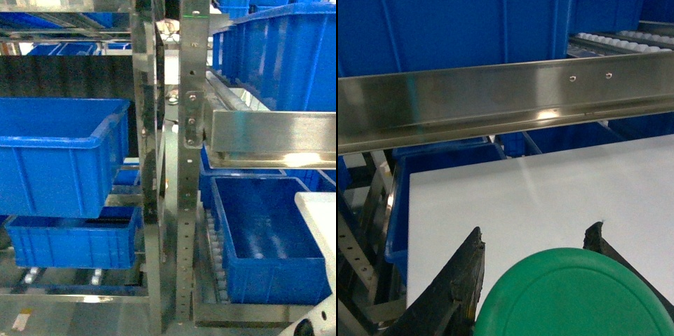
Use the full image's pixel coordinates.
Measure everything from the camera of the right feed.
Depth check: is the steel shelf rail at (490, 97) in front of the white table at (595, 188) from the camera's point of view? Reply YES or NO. YES
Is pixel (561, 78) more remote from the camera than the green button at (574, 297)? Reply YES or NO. YES
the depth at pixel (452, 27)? ~342 millimeters
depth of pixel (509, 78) ~369 millimeters
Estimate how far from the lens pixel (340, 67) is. ~335 millimeters
